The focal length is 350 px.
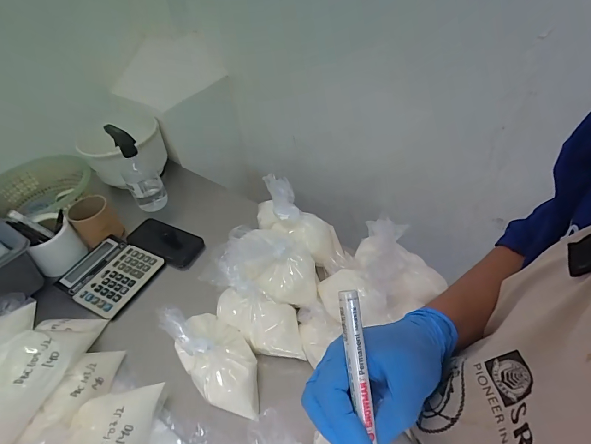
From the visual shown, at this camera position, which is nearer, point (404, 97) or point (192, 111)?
point (404, 97)

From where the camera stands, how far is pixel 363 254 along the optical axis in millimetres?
573

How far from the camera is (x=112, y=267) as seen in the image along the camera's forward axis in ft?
2.369

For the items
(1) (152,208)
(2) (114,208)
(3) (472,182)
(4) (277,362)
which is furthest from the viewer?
(2) (114,208)

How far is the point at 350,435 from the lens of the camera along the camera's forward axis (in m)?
0.246

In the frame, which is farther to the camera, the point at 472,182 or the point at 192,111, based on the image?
the point at 192,111

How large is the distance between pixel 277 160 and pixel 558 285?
0.965 meters

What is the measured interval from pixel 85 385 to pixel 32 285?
314 millimetres

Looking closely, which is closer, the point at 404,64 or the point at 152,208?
the point at 404,64

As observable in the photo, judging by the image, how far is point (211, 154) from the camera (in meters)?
1.025

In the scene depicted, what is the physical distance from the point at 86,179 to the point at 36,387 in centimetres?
60.7

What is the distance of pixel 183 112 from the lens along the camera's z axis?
923 mm

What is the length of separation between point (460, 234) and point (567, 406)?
74.1cm

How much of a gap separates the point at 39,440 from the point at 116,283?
0.296m

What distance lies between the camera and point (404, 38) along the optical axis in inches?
18.43

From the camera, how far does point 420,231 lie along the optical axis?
0.889 metres

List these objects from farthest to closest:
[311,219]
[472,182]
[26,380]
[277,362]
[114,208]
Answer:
[114,208]
[472,182]
[311,219]
[277,362]
[26,380]

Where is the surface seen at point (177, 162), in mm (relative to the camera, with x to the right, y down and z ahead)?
(-353, -177, 1029)

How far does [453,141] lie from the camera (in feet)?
2.347

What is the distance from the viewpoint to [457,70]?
585 millimetres

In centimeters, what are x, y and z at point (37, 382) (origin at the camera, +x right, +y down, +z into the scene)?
(-34.3, 21.3, 45.9)

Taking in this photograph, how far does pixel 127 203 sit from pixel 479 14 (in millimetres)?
914

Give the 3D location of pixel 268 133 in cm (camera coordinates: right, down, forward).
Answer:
(-7.8, -25.6, 99.7)
